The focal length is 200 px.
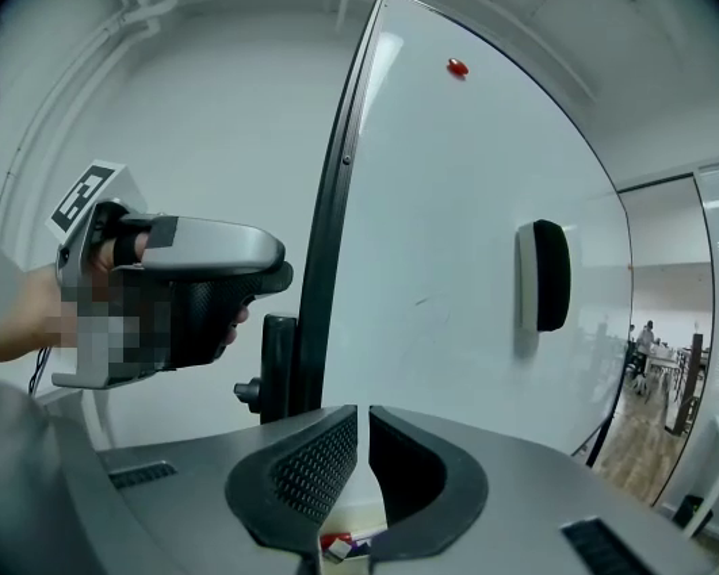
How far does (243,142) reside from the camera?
0.535 metres

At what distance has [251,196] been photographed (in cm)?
49.7

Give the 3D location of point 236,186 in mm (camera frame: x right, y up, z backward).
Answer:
(-346, 289, -502)

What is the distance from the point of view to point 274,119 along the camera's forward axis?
1.844 feet

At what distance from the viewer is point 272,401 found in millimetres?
112

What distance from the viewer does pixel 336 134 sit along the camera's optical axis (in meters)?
0.130

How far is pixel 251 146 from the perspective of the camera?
0.531m

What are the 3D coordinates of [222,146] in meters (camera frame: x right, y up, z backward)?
(-0.447, 0.465, -0.533)

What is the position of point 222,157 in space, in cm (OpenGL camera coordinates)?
(-42.8, 41.2, -52.2)

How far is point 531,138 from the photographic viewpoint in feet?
0.898

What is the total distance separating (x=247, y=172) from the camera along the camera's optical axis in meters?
0.511

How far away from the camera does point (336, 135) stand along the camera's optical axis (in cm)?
13.0
